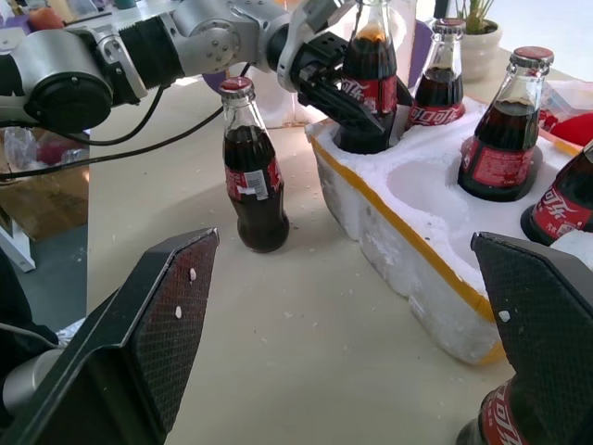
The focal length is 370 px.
> Using depth, how far is the spot at 533,306 from the spot at 471,193? Round it. Reply in plain English.
Somewhere around 27 cm.
> Tell me the distance from the viewpoint to the spot at 471,193. Round it. Reply in plain English.
I'd estimate 32 cm.
> Give me the depth of the spot at 533,306. Round it. Reply in plain English.
It's about 7 cm away.
> I wonder if the spot at 527,224 is further away from the camera than the spot at 372,135. Yes or no?
no
